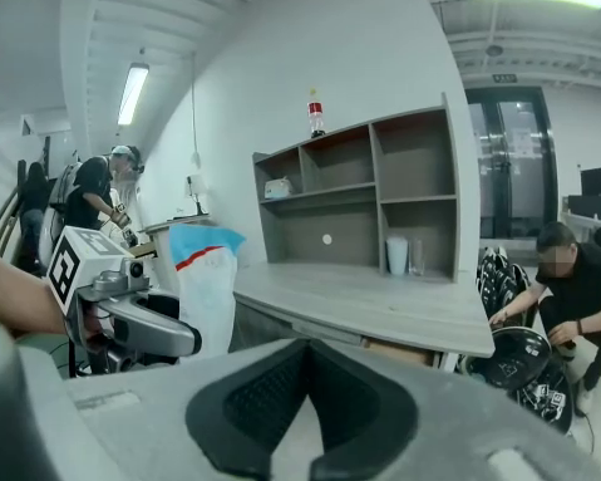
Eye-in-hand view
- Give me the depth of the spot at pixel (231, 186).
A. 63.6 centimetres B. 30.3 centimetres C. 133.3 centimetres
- C
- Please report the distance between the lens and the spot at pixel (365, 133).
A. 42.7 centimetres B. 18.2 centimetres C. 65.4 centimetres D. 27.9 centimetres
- C
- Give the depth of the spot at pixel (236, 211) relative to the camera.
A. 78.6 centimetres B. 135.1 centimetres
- B
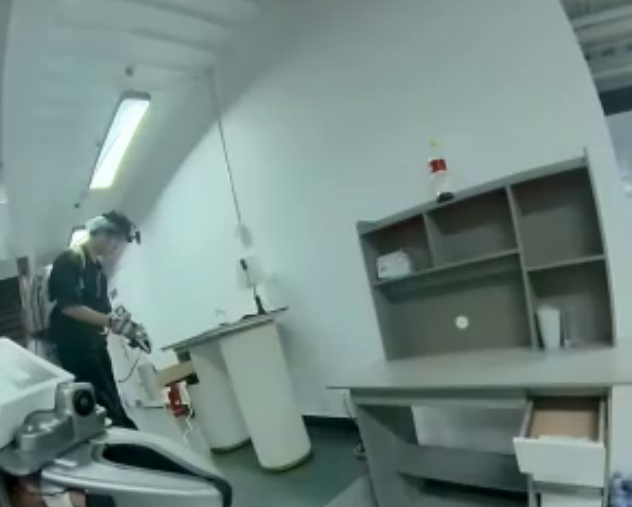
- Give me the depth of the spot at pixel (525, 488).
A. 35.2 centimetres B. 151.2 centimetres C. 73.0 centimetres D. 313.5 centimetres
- C
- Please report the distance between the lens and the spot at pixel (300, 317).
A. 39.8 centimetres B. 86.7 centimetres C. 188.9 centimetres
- C
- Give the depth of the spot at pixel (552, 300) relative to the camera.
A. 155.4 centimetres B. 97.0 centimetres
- B
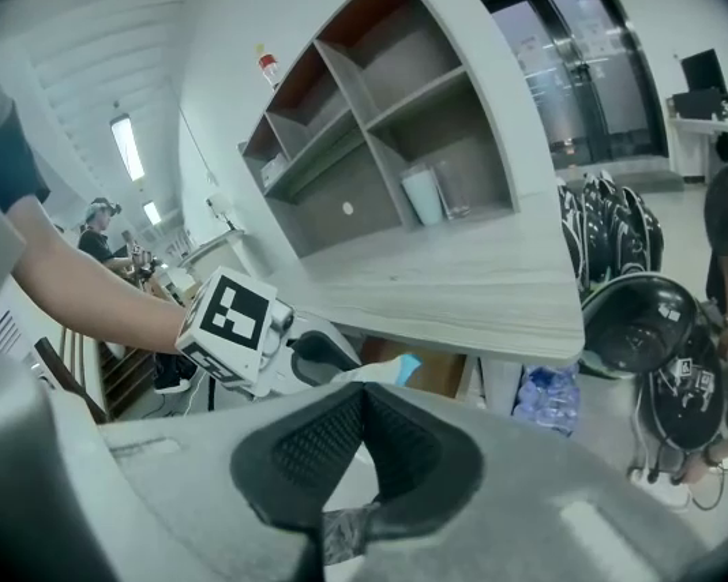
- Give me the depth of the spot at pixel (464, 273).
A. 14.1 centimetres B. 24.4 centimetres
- B
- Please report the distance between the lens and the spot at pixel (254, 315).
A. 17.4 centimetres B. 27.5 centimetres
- A
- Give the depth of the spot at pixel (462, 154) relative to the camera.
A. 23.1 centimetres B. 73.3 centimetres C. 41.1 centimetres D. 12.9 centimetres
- C
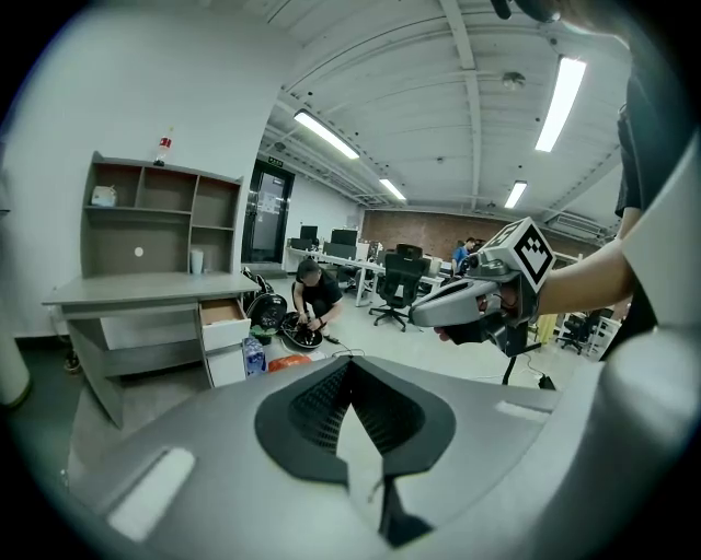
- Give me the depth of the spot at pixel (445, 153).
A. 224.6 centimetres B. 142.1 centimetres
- A
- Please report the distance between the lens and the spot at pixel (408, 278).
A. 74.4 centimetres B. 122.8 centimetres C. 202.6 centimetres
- C
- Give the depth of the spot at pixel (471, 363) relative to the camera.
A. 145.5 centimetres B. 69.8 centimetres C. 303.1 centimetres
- A
